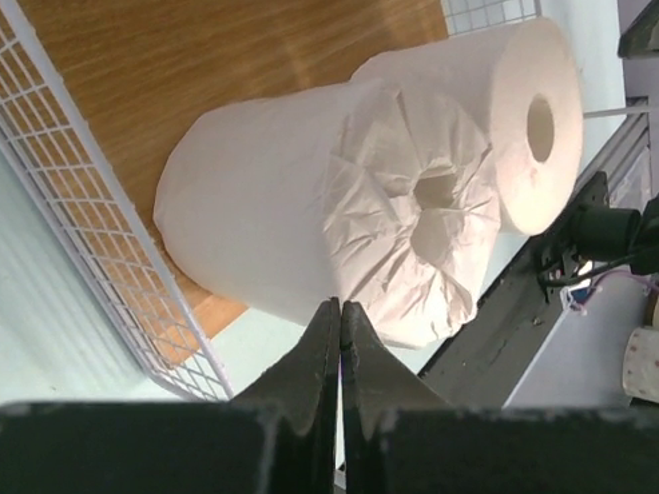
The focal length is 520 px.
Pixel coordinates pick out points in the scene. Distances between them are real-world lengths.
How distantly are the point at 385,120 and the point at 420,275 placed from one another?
58mm

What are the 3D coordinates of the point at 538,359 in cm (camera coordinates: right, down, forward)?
(22.3, 12.1, 55.0)

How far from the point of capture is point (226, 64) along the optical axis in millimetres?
257

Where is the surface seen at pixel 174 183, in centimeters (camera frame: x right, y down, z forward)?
(-6.7, -2.8, 22.9)

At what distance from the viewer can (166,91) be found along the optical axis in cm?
23.6

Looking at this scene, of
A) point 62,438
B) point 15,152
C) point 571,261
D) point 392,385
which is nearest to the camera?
point 62,438

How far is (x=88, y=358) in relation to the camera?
0.752 ft

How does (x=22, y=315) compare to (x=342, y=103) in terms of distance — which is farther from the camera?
(x=22, y=315)

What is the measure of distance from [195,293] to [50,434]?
8.91 inches

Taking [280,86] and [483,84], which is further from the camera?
[280,86]

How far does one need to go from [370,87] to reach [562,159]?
0.169m

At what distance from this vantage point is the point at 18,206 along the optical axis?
8.07 inches

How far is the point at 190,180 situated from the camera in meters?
0.221

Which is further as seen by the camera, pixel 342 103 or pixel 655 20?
pixel 655 20

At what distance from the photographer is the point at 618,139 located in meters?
0.680

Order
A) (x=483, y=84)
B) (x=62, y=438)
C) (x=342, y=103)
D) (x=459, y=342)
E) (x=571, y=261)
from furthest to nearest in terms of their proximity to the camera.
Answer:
(x=571, y=261)
(x=459, y=342)
(x=483, y=84)
(x=342, y=103)
(x=62, y=438)

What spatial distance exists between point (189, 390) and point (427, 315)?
123mm

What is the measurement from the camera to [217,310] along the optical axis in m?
0.265

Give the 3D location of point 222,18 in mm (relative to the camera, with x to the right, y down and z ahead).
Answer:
(-51, -110, 253)

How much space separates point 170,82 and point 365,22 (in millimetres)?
143

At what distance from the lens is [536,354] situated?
21.61 inches

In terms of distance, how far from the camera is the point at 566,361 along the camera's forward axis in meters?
0.609

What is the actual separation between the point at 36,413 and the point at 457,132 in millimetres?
187
